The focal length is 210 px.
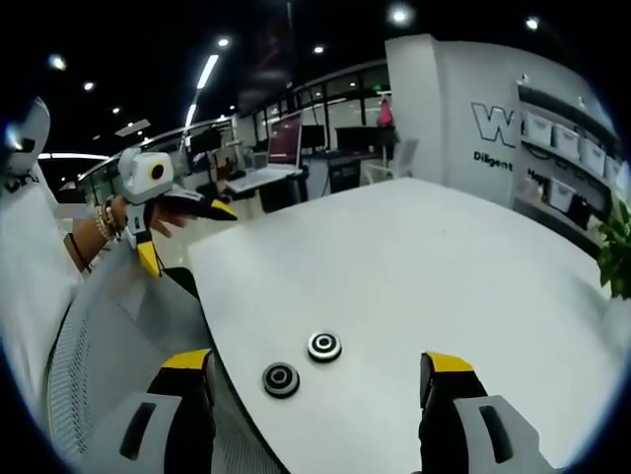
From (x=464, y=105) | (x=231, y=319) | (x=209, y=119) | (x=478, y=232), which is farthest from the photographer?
(x=209, y=119)

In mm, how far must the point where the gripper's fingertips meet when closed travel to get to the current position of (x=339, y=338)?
156

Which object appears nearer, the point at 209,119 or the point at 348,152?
the point at 348,152

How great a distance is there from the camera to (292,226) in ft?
1.915

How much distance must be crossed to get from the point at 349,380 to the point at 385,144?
2534mm

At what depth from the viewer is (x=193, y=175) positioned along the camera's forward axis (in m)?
3.019

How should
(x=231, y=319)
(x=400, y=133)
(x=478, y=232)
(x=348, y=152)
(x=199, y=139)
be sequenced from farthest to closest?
(x=199, y=139), (x=348, y=152), (x=400, y=133), (x=478, y=232), (x=231, y=319)

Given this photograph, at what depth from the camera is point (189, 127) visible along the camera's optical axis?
3849mm

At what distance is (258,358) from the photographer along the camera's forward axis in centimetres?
24.3

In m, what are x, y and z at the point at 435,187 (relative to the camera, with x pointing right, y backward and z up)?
(0.600, -0.918, 0.321)

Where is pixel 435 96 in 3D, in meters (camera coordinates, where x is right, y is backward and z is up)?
(1.236, -1.497, 1.622)

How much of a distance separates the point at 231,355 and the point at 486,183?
2.409 metres

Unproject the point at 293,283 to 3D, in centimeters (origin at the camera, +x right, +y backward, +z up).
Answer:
(-4.5, -37.1, -6.2)

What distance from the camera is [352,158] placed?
215.9 cm

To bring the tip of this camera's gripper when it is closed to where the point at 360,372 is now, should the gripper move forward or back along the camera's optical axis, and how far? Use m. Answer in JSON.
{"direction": "forward", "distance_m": 0.094}

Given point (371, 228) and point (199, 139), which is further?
point (199, 139)

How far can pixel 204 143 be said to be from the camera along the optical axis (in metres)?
2.729

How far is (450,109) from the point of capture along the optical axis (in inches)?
57.92

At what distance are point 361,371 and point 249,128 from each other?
580.5 centimetres

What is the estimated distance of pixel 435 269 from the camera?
0.376 m

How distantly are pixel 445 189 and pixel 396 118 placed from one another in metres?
1.643

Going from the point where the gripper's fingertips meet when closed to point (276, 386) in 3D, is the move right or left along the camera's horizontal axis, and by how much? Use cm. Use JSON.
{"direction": "left", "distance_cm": 5.1}

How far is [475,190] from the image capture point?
165.9 centimetres

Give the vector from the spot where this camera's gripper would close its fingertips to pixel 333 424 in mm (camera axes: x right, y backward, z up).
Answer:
(12, -40, -125)

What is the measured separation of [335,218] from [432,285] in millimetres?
353

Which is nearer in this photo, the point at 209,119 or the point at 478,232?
the point at 478,232

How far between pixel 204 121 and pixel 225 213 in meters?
5.580
